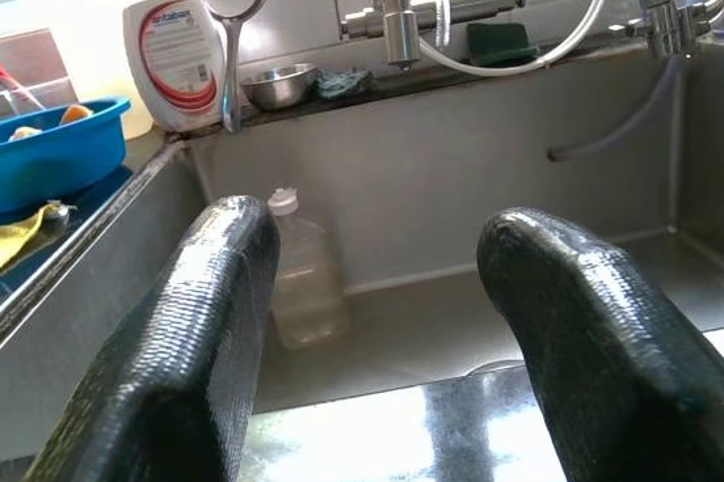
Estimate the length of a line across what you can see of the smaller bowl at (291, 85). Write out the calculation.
Actual size ≈ 7.3 cm
Edges: (246, 95), (316, 81)
Size in pixels = √((316 - 246)² + (95 - 81)²) = 71 px
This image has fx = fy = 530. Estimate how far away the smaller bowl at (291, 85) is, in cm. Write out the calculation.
Distance from the camera = focal length · actual size / size in pixels = 530 · 7.3 / 71 = 54.5 cm
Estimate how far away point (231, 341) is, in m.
0.065
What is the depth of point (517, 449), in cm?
11.6
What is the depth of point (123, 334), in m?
0.060
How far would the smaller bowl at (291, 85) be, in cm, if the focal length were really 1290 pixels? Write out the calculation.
Distance from the camera = focal length · actual size / size in pixels = 1290 · 7.3 / 71 = 132.6 cm
